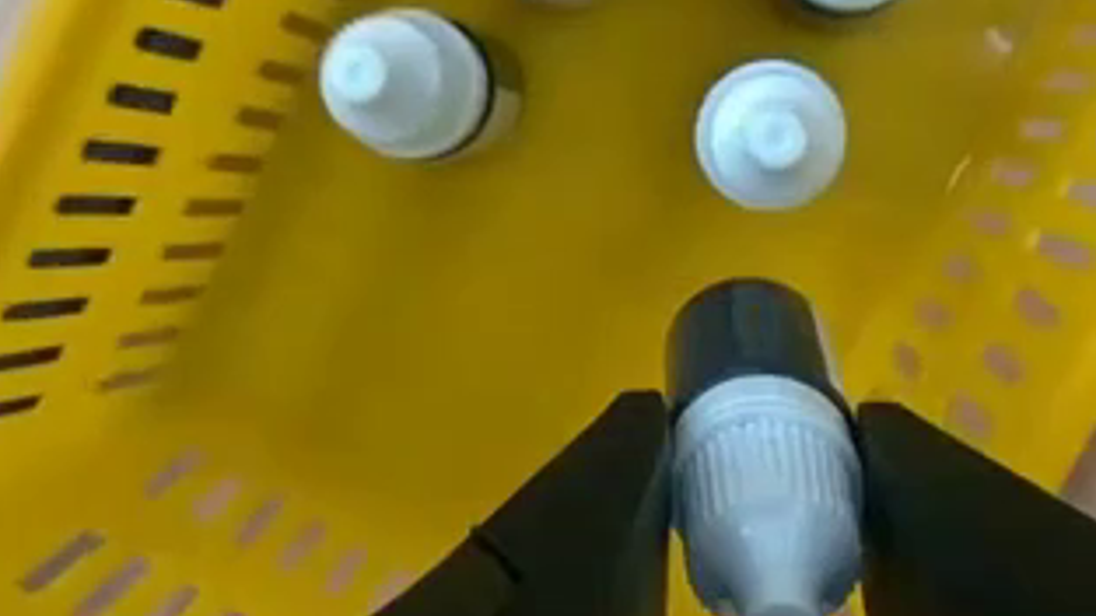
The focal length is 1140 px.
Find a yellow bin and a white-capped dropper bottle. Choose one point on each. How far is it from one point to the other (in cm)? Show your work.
Yellow bin: at (253, 341), depth ≈ 17.1 cm
White-capped dropper bottle: at (418, 89), depth ≈ 12.7 cm
Gap in the image plane ≈ 4.7 cm
Depth gap = 17.1 − 12.7 = 4.4 cm
Total distance = √(gap in the image plane² + depth gap²) = √(4.7² + 4.4²) = 6.4 cm
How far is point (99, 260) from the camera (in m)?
0.141
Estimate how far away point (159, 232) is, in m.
0.148
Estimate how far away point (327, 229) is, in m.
0.168
